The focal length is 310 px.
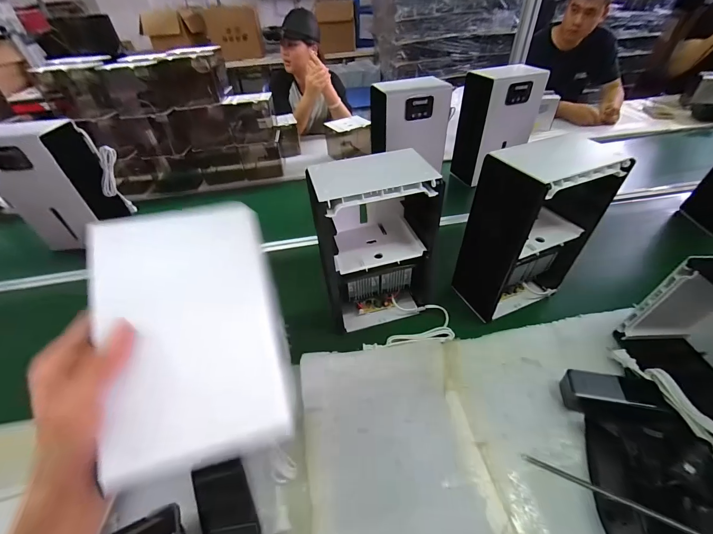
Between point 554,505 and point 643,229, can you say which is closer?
point 554,505

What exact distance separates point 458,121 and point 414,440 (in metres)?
1.105

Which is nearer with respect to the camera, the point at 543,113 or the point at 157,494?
the point at 157,494

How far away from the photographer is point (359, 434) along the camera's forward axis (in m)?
0.518

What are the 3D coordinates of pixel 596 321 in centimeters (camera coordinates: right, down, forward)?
(51.7, 11.8, 66.3)

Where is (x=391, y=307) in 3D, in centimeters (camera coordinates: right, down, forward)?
(8.3, 9.7, 73.9)

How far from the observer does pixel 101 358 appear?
230 millimetres

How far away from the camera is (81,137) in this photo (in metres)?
0.880

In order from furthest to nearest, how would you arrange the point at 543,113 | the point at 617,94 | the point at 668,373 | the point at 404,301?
the point at 617,94, the point at 543,113, the point at 404,301, the point at 668,373

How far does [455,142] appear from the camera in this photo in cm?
118.7

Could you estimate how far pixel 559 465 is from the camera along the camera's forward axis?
0.485m

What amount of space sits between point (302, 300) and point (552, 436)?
0.555 meters

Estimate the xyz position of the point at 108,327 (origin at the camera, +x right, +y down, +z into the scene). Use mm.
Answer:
(-191, 47, 236)

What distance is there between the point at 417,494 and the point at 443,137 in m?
0.961

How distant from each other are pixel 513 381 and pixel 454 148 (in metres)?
0.919

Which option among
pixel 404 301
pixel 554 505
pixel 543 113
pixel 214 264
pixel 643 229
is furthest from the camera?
pixel 543 113

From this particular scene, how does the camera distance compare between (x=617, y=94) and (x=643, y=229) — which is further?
(x=617, y=94)

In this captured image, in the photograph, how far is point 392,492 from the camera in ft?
1.537

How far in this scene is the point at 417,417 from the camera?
53.2 centimetres

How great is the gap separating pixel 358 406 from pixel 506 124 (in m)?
1.008

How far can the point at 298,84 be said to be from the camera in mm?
1567

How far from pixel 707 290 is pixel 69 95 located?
213.5 cm

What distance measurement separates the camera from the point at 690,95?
1.852 meters
